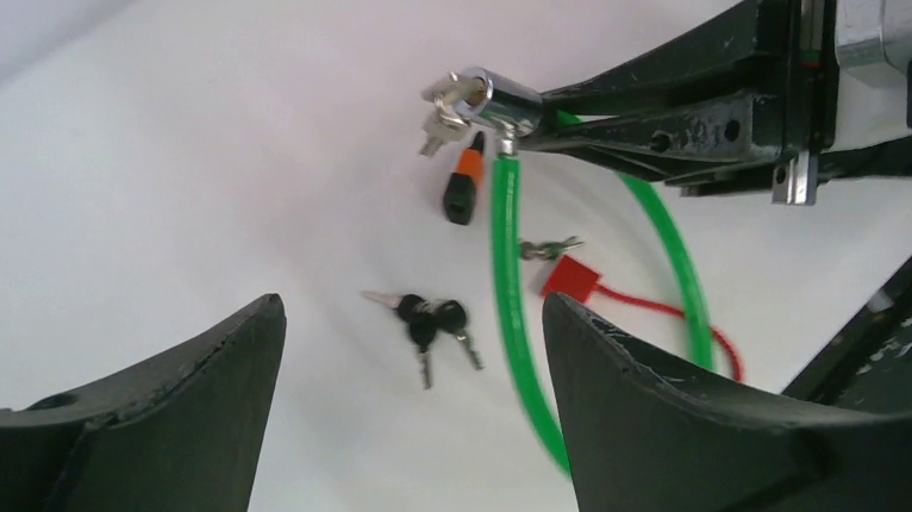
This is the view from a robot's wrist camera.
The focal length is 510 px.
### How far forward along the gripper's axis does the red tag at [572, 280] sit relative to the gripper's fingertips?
0.126 m

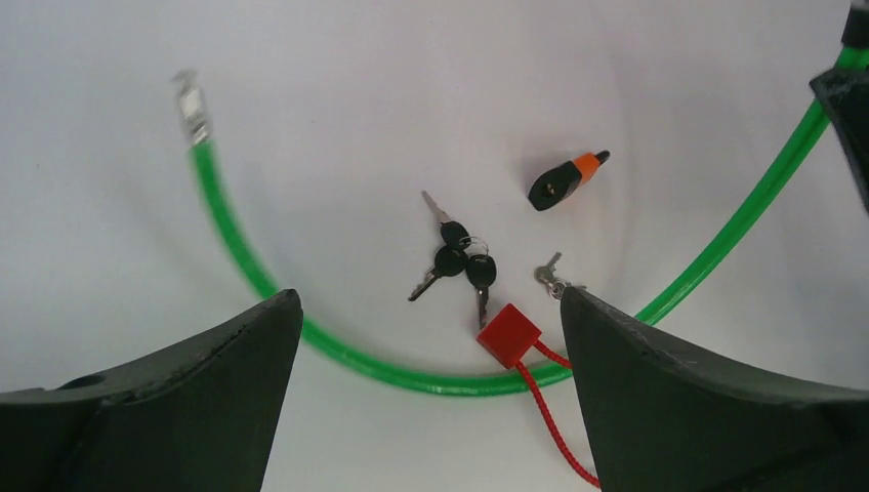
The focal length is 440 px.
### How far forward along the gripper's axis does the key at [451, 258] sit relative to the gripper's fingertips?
0.113 m

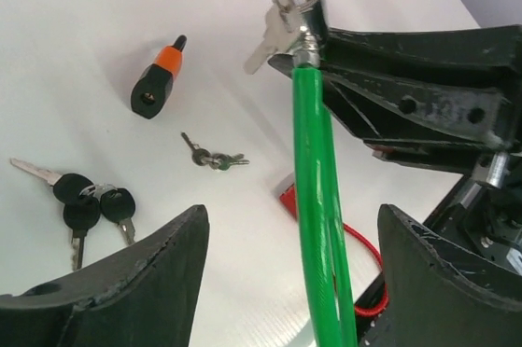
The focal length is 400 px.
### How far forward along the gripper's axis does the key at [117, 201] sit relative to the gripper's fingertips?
0.077 m

